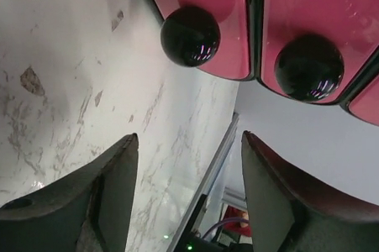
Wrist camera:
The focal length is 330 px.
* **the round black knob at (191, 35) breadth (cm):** 3.0
